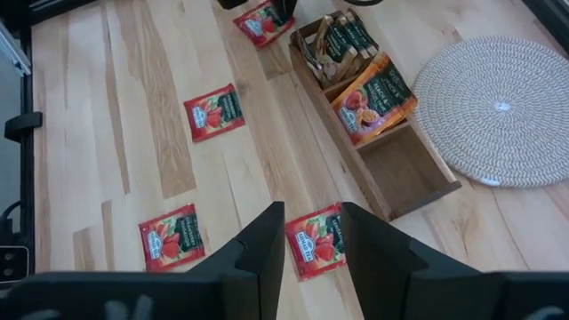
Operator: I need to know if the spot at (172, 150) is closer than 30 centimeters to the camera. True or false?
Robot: false
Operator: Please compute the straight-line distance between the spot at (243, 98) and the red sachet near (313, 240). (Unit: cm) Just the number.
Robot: 21.2
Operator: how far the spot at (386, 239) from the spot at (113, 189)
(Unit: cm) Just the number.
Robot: 40.2
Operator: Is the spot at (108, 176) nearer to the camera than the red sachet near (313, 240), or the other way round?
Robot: red sachet near (313, 240)
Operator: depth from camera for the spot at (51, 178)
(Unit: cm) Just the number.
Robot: 40.5
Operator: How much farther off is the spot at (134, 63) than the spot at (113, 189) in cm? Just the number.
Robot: 6.3
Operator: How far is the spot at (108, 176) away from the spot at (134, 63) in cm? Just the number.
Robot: 18.3
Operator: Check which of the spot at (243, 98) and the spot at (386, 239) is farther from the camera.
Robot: spot at (243, 98)
